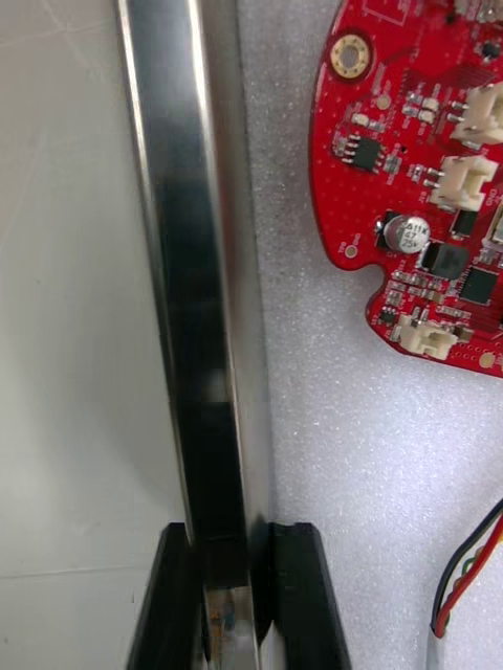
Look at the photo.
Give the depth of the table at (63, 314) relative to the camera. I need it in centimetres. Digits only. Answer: 9.6
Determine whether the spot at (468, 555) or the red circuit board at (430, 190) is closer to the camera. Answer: red circuit board at (430, 190)
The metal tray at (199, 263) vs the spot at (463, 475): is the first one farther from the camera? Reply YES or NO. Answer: NO
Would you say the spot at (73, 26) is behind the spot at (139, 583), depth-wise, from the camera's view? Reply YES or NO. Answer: NO
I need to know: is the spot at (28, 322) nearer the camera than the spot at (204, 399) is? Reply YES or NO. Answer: NO
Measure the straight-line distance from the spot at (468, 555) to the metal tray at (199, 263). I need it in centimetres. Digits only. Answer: 10.9
